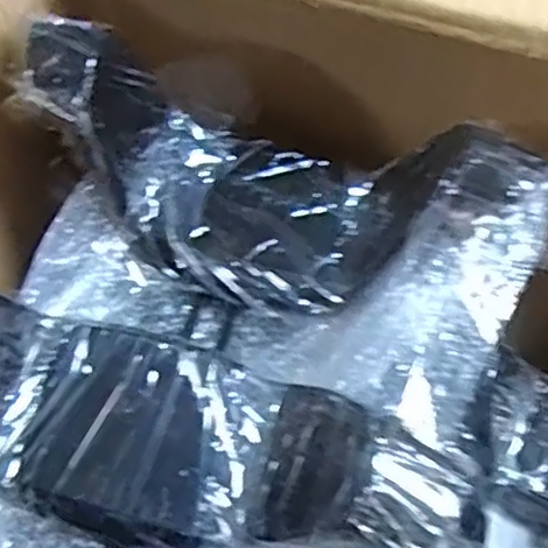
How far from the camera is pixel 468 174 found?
0.40 meters

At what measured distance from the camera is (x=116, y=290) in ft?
1.66

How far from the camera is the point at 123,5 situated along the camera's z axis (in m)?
0.47

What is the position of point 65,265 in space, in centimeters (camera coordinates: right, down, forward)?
(-13.1, -0.6, 46.5)

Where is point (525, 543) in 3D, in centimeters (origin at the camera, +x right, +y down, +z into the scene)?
(20.5, 22.0, 64.4)

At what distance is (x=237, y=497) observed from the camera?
0.42 metres

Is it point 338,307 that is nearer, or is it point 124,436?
point 124,436

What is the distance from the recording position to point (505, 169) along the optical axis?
15.55 inches

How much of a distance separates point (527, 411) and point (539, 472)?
50mm

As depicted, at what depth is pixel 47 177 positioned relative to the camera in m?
0.55

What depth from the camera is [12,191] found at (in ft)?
1.74

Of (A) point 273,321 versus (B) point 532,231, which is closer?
(B) point 532,231

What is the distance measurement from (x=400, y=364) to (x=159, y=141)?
0.708 feet

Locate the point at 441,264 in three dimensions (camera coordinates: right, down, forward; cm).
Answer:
(9.1, -0.6, 41.5)

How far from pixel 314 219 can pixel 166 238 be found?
0.321 ft

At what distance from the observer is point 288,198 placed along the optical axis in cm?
50.1

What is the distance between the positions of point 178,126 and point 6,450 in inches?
9.11

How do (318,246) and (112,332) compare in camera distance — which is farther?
(318,246)

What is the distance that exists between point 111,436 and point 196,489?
0.06 meters

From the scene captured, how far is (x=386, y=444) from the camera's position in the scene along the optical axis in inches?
13.37

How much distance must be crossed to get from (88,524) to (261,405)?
0.12 metres
